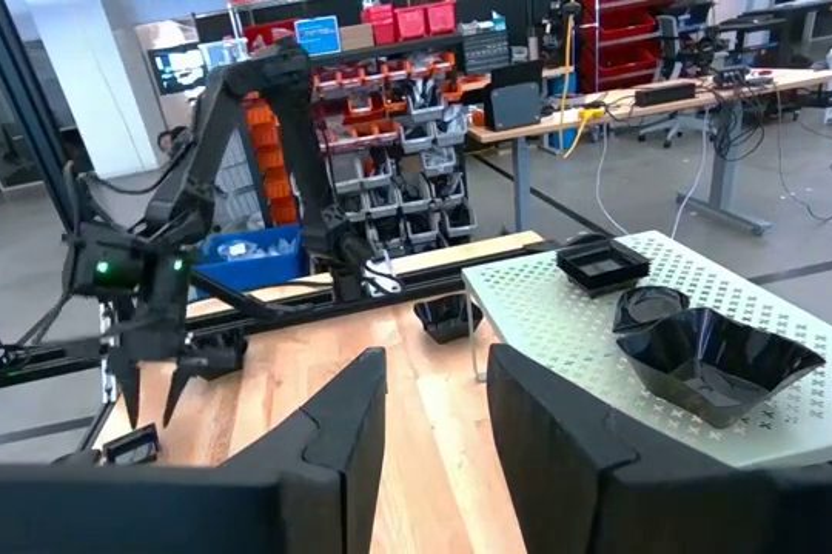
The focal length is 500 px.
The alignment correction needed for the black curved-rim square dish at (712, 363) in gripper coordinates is 22.4 centimeters to the right and 12.5 centimeters down.
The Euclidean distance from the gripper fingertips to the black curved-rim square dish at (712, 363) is 33.4 centimeters.
